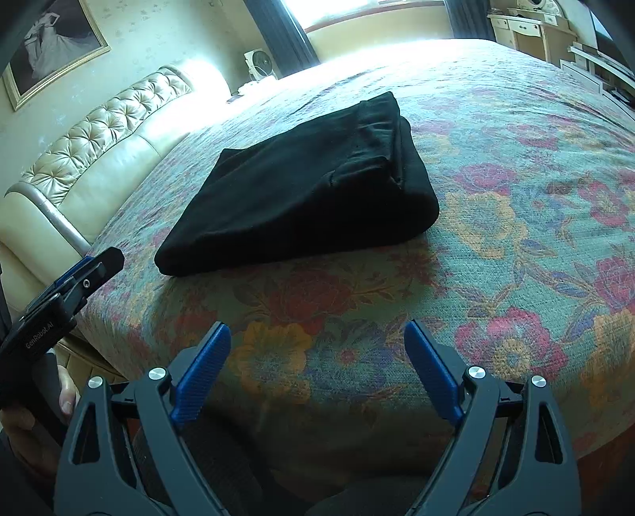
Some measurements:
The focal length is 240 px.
A string stretched from point (139, 362) to point (246, 96) would measure 158.3 centimeters.
The Euclidean distance from point (470, 384) to point (243, 393) measures 14.1 centimeters.
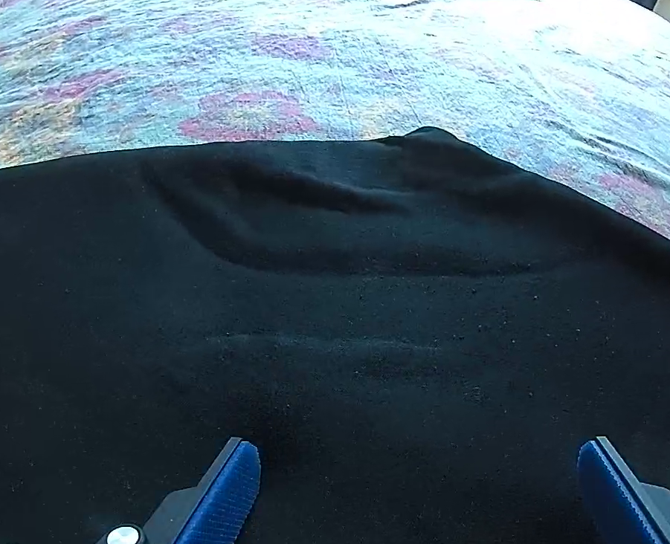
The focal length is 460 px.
A string stretched from point (112, 224) to point (550, 69) would measure 39.7 centimeters.
The Euclidean distance from point (140, 397) to point (625, 536) measures 13.3 centimeters.
